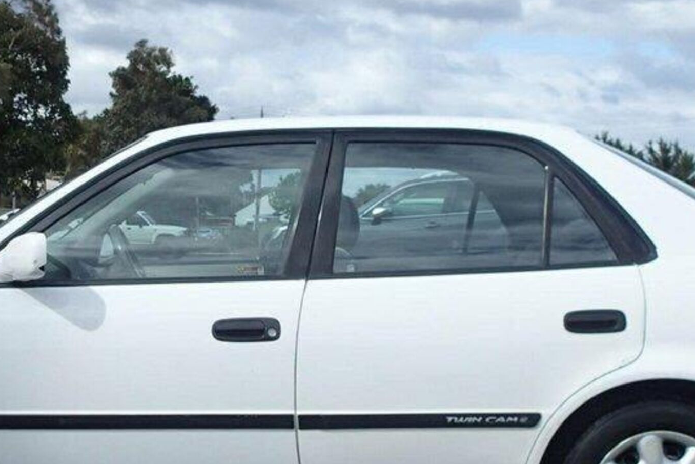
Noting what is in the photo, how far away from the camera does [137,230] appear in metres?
4.31

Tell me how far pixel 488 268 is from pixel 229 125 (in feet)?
3.32

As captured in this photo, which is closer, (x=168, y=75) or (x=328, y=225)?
(x=328, y=225)

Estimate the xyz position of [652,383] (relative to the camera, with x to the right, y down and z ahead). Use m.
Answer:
(0.96, 0.48, 4.20)

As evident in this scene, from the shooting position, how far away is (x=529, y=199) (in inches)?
172

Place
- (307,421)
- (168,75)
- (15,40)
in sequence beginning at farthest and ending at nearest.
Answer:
(168,75) → (15,40) → (307,421)

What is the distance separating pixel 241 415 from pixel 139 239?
690mm

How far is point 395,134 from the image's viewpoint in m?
4.48

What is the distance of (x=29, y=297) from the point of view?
4.17 m

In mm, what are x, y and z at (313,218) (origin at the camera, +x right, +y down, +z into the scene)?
(-112, -45, 4304)

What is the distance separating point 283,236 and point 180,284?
1.23 ft

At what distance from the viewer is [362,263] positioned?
4.25 meters

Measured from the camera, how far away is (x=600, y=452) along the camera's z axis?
13.5 feet

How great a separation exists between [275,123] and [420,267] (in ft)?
2.37

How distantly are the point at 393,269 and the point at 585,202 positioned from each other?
0.67 meters

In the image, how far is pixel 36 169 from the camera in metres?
44.3

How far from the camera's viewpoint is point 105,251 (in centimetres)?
427

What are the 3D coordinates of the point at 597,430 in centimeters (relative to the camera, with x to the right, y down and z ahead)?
(78, 62, 414)

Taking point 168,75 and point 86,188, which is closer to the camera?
point 86,188

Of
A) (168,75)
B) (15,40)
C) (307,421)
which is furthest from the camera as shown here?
(168,75)

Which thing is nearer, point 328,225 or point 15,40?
point 328,225

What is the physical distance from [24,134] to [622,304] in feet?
132

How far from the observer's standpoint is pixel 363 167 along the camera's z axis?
440 cm
